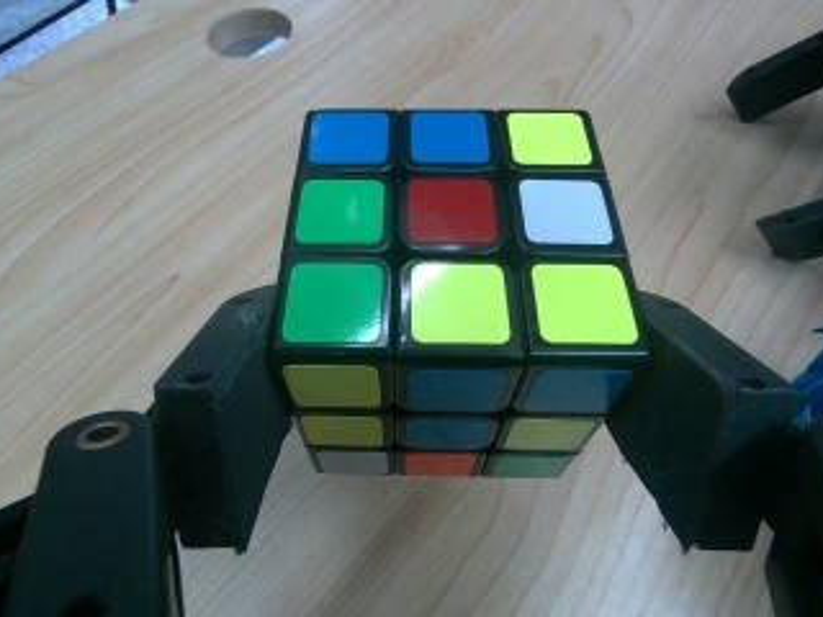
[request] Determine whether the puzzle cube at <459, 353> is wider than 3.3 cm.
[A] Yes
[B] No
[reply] A
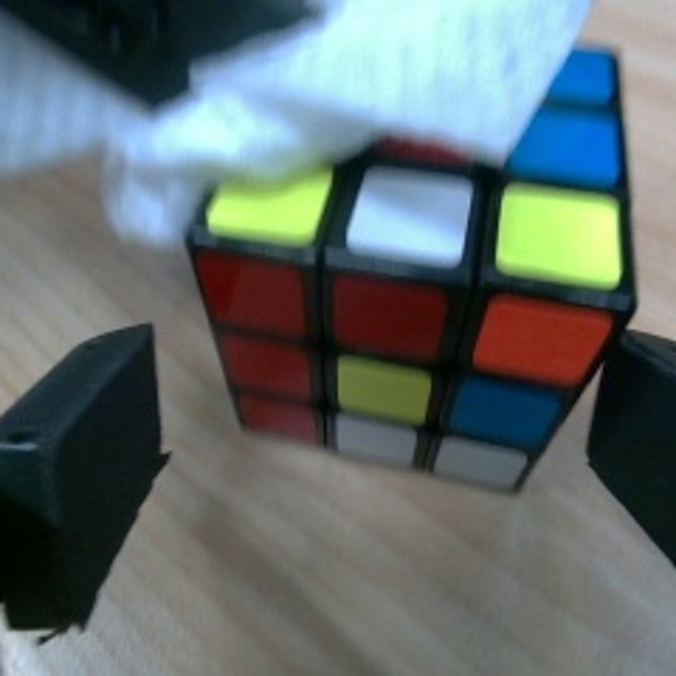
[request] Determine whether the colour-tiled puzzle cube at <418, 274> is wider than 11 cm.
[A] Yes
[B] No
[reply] B
